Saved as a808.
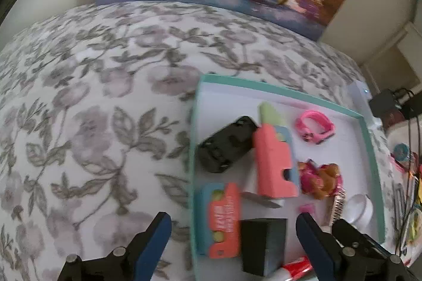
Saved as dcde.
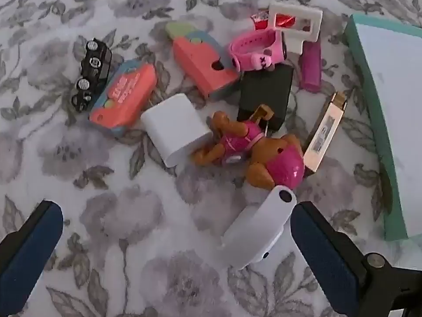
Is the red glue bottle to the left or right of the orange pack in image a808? Right
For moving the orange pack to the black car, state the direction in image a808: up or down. Up
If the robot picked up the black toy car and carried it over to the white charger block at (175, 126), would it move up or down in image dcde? Down
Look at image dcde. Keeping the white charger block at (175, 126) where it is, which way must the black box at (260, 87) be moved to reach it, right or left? Left
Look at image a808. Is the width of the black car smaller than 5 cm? Yes
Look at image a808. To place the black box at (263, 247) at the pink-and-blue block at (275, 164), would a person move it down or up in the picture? Up
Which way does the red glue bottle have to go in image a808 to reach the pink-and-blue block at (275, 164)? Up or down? Up
